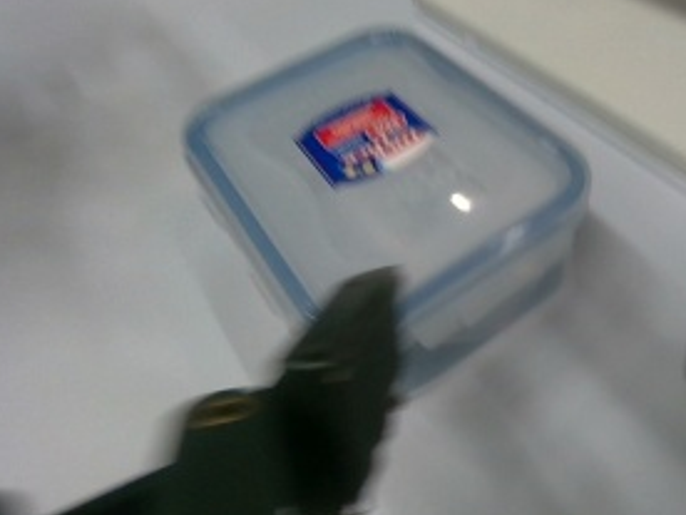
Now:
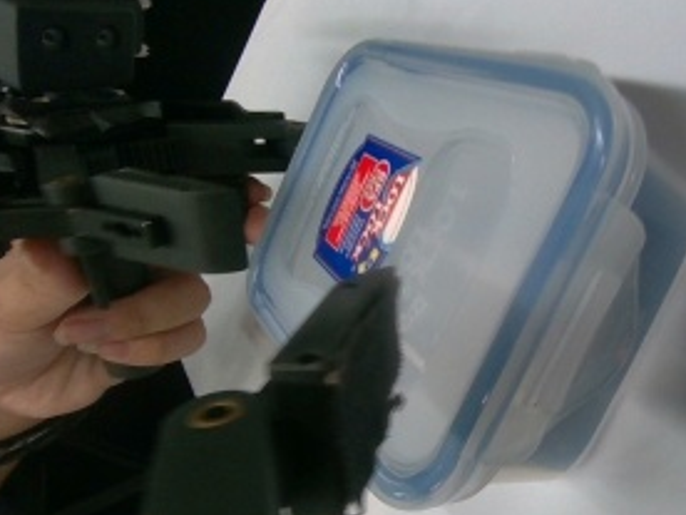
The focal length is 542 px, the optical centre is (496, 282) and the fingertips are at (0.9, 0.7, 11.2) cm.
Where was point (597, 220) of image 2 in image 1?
[554, 231]
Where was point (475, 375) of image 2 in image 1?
[430, 278]
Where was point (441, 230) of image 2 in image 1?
[439, 182]
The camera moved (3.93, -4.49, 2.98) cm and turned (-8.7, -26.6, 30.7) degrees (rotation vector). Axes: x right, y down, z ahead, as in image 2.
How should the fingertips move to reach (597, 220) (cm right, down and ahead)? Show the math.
Match in image 1: (554, 231)
Lens distortion: small
With the camera's turn undone = (554, 231) rotated by (8.7, 26.6, -30.7) degrees = (767, 31)
Disparity in y = 31 - 220 = -189 px
Pixels from centre = 31 - 282 = -251 px
Depth = (focal length · move down - pixels from centre · move ahead) / disparity = (542 · (-4.49) - (-251) · 2.98) / (-189) = (-2433.58 - (-747.98)) / (-189) = -1685.6 / (-189) = 8.9 cm
Right of the camera = (x - centre x) · depth / focal length = (597 - 496) · 8.9 / 542 = 1.7 cm
Down from the camera = (y - centre y) · depth / focal length = (220 - 282) · 8.9 / 542 = -1.0 cm
Offset = (right, down, depth) - fingertips = (1.7, -1.0, 8.9) - (0.9, 0.7, 11.2) = (0.8, -1.7, -2.3) cm
Would the fingertips close on that exact spot? no
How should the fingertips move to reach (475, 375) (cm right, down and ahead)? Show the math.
Match in image 1: (430, 278)
Lens distortion: small
With the camera's turn undone = (430, 278) rotated by (8.7, 26.6, -30.7) degrees = (662, 162)
Disparity in y = 162 - 375 = -213 px
Pixels from centre = 162 - 282 = -120 px
Depth = (focal length · move down - pixels from centre · move ahead) / disparity = (542 · (-4.49) - (-120) · 2.98) / (-213) = (-2433.58 - (-357.6)) / (-213) = -2075.98 / (-213) = 9.7 cm
Right of the camera = (x - centre x) · depth / focal length = (475 - 496) · 9.7 / 542 = -0.4 cm
Down from the camera = (y - centre y) · depth / focal length = (375 - 282) · 9.7 / 542 = 1.7 cm
Offset = (right, down, depth) - fingertips = (-0.4, 1.7, 9.7) - (0.9, 0.7, 11.2) = (-1.3, 1.0, -1.5) cm
Would the fingertips close on that exact spot? yes
